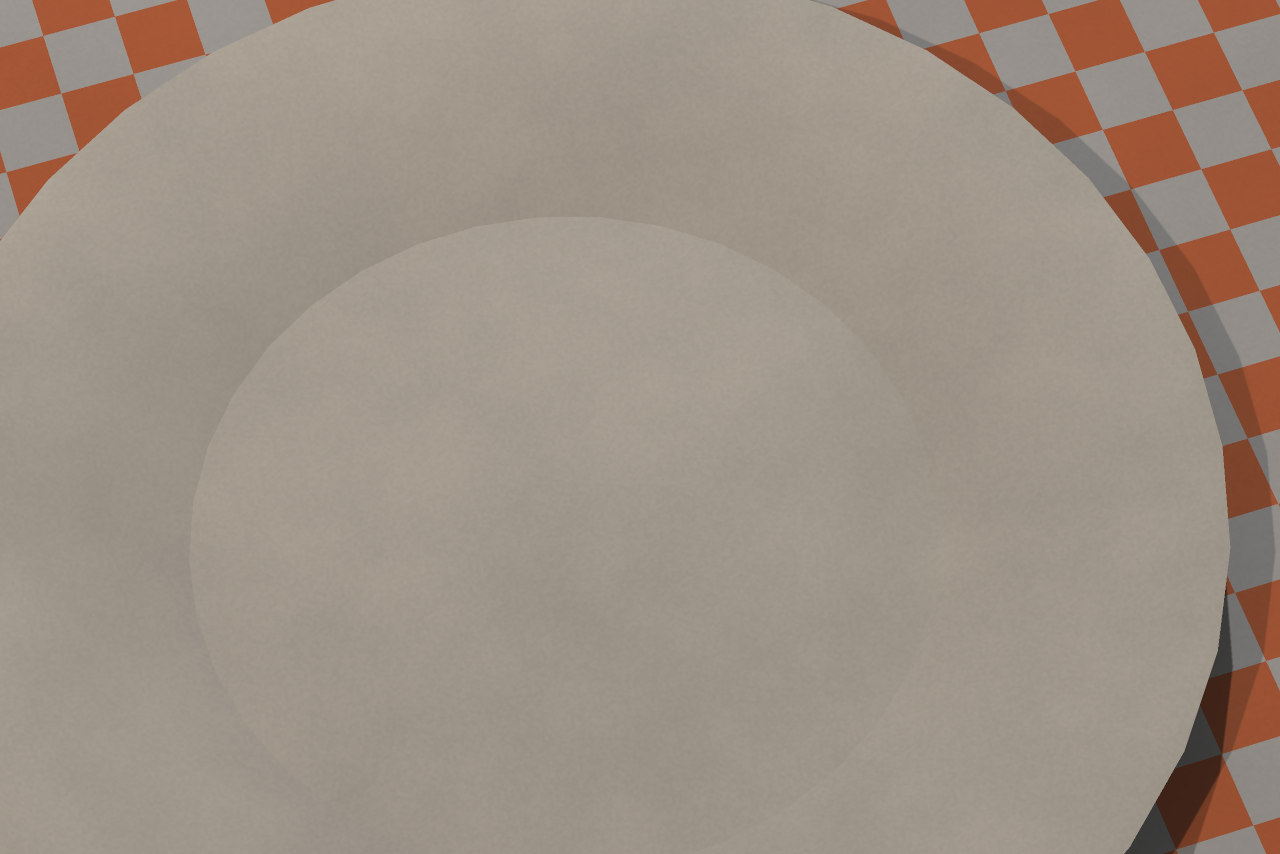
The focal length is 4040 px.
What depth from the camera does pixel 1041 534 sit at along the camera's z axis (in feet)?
2.128

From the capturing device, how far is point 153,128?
68.5 centimetres

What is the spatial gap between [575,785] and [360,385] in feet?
0.268

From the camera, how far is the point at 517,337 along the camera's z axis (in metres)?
0.675

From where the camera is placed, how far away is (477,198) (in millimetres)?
687

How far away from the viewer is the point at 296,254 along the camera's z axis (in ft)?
2.232

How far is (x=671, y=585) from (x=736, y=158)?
8.0cm

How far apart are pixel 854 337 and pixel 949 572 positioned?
4.7 cm

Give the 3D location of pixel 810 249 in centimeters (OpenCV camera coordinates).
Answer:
(2.9, -3.0, 68.1)

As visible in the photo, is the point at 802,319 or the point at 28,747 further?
the point at 802,319

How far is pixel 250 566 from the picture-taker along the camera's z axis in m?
0.654

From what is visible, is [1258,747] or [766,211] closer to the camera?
[1258,747]

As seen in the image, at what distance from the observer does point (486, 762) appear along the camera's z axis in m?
0.636

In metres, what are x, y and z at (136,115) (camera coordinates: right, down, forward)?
(-0.085, -0.053, 0.685)

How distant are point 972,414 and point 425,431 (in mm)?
90

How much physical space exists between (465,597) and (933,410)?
0.274 ft

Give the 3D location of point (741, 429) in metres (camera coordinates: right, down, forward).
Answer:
(0.017, 0.000, 0.666)

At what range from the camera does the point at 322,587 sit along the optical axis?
0.652m

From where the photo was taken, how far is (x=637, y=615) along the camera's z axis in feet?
2.128

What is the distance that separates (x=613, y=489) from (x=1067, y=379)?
0.251 ft
